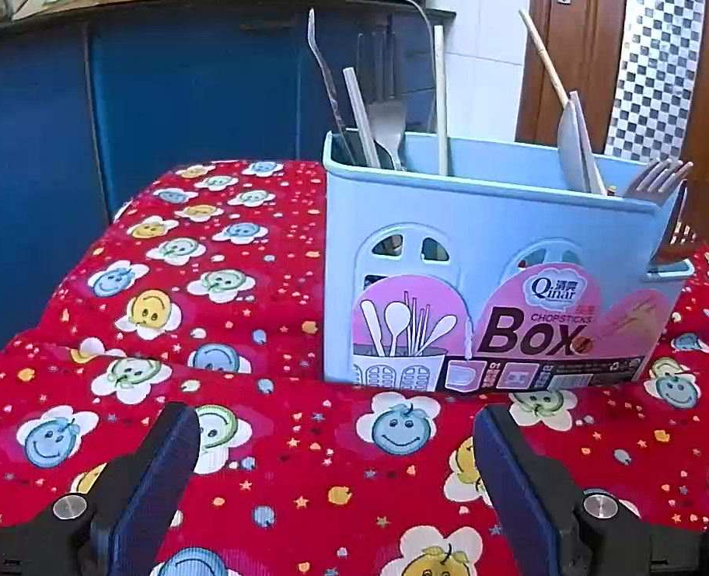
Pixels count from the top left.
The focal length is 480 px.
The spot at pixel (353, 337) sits 8.5 inches from the camera.
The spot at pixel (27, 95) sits 18.8 inches from the camera.
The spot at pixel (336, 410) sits 8.4 inches from the camera.
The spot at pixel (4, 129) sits 18.4 inches from the camera.
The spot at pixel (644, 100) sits 47.5 inches from the camera.
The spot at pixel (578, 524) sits 2.8 inches from the camera.
